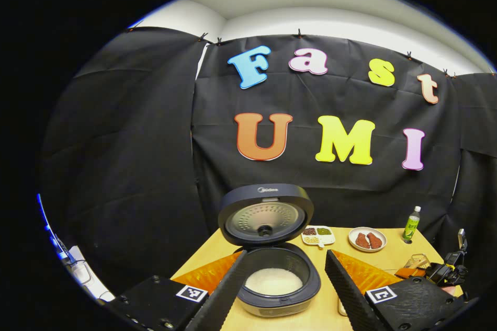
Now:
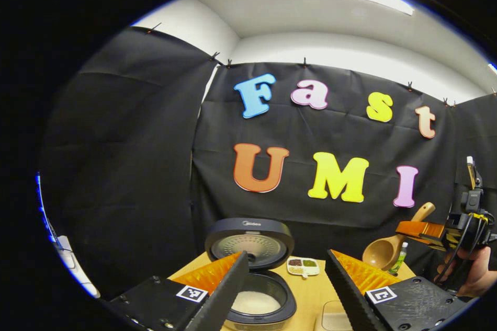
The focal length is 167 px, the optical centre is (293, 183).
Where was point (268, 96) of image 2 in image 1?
[265, 66]
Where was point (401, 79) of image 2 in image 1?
[400, 49]
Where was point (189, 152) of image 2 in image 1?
[188, 130]
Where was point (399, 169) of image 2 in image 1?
[405, 131]
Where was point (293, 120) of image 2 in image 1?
[294, 86]
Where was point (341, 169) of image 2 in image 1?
[347, 131]
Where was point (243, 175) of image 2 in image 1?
[247, 144]
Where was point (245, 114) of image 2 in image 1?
[242, 85]
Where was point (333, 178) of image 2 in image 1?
[340, 141]
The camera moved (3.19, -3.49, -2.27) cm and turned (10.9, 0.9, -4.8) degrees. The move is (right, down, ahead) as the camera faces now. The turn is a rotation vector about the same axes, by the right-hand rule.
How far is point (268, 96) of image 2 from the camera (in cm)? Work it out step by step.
Match in image 1: (265, 66)
Lens distortion: too large to triangulate
Estimated depth ~ 86.0 cm
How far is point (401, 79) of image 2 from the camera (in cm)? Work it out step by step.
Match in image 1: (400, 49)
Lens distortion: too large to triangulate
Estimated depth ~ 79.5 cm
